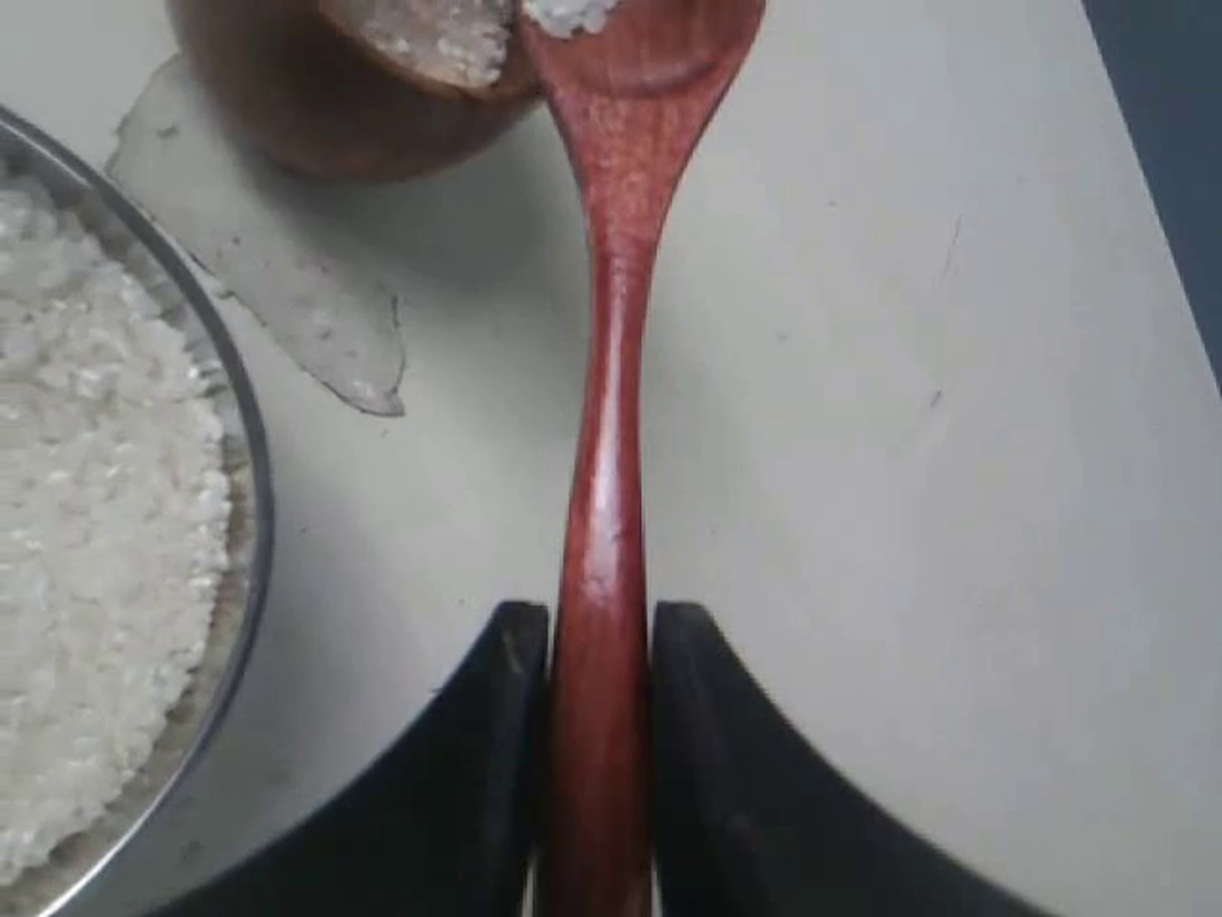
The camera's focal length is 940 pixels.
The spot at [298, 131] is 4.1 cm above the work surface.
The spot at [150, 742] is 5.8 cm above the work surface.
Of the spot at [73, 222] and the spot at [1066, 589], the spot at [73, 222] is higher.
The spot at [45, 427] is 4.8 cm above the work surface.
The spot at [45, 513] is 5.0 cm above the work surface.
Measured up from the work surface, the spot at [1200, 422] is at 0.0 cm.
